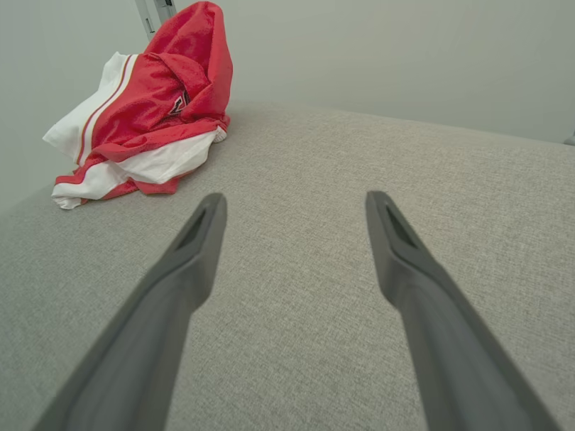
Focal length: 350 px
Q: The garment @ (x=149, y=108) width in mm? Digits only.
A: 268
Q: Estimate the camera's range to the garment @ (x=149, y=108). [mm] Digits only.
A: 386
